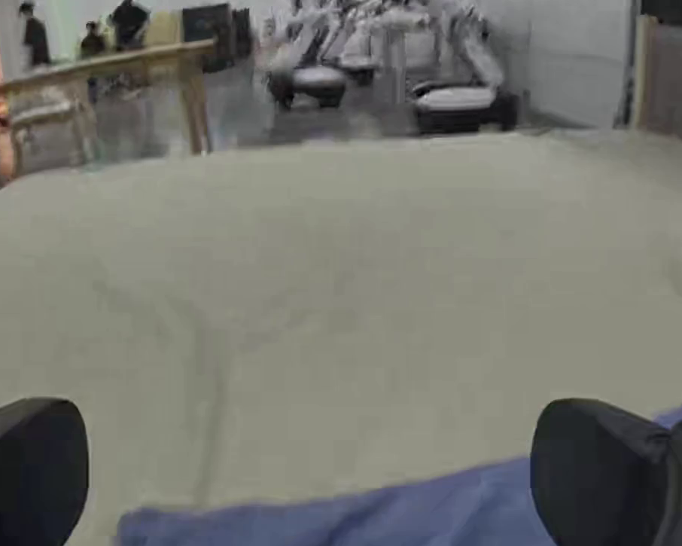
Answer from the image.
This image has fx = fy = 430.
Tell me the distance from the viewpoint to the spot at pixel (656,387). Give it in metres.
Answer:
0.338 metres
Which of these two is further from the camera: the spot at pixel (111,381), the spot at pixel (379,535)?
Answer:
the spot at pixel (111,381)
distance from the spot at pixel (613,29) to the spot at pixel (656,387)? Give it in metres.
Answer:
2.897 metres
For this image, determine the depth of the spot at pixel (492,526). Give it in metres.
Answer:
0.257 metres
